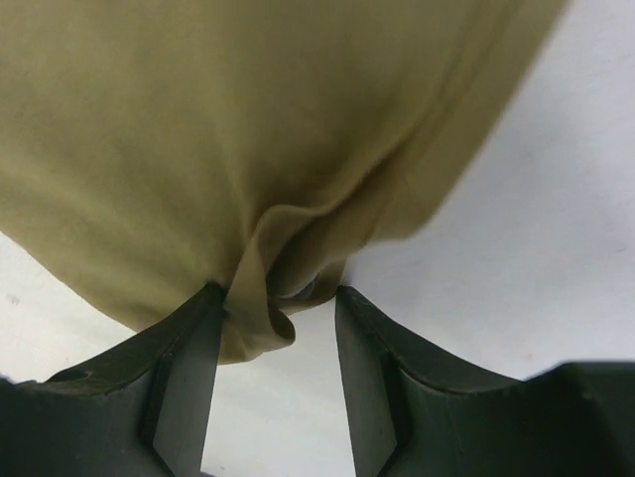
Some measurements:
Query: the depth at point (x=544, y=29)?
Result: Somewhere near 0.089 m.
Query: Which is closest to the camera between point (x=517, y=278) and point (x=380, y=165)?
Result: Point (x=380, y=165), I think.
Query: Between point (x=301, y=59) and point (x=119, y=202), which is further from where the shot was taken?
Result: Point (x=119, y=202) is the more distant one.
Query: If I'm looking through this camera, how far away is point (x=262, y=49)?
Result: Around 0.090 m.
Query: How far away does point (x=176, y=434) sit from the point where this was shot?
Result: That's 0.081 m.
